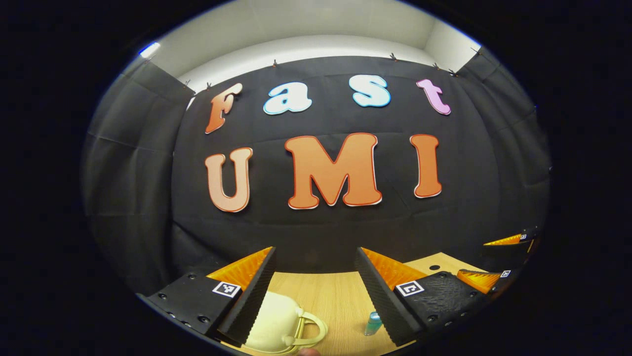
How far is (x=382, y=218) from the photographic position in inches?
22.43

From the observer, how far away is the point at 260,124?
0.659 meters

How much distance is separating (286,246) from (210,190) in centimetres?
47.6

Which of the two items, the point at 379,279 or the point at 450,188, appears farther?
the point at 450,188

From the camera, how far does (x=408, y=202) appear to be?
56.1cm

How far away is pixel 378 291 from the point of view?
0.235ft

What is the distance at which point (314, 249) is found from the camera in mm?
603

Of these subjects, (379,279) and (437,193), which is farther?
(437,193)

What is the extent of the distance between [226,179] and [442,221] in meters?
1.035

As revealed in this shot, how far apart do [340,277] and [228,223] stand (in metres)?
0.584

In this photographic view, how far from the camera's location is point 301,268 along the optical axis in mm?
610

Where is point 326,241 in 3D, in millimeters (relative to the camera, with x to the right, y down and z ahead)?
(44, 280, 598)

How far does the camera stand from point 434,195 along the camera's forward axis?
543 mm

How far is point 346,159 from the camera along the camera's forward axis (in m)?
0.585

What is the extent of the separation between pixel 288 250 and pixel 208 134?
31.02 inches

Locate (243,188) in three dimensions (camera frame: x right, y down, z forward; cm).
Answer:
(-31.7, 3.9, 64.4)

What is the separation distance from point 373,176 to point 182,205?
100.4cm

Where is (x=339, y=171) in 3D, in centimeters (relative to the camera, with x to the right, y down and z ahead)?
(9.1, -4.0, 58.5)

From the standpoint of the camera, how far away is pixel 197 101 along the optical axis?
71.2 centimetres

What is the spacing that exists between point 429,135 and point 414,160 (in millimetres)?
173

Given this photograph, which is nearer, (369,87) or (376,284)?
(376,284)
